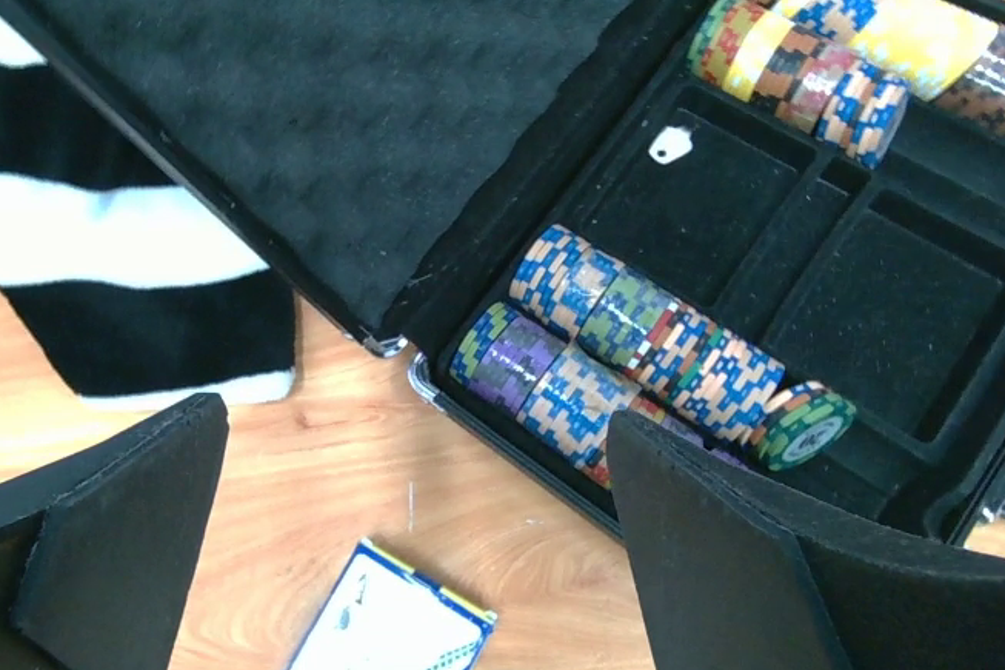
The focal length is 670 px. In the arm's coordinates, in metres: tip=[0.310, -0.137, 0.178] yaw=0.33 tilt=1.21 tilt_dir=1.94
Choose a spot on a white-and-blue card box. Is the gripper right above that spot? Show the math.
White-and-blue card box: pixel (388, 638)
Going straight down, the gripper lands at: (461, 494)
Gap right in the image ≈ -0.029 m
Gap up in the image ≈ -0.060 m
Image right, in the arm's axes = (cos(yaw), sin(yaw)) = (cos(0.33), sin(0.33)) = (0.946, 0.324)
Image up, in the arm's axes = (-sin(yaw), cos(yaw)) = (-0.324, 0.946)
Move = gap right * image right + gap up * image up = -0.029 * (0.946, 0.324) + (-0.060) * (-0.324, 0.946) = (-0.008, -0.066) m
Goal = tip + move = (0.310, -0.137) + (-0.008, -0.066) = (0.302, -0.203) m
Length of the move = sqrt((-0.008)^2 + (-0.066)^2) = 0.066 m
Lined up (within 0.02 m)? 0.066 >= 0.02, so no
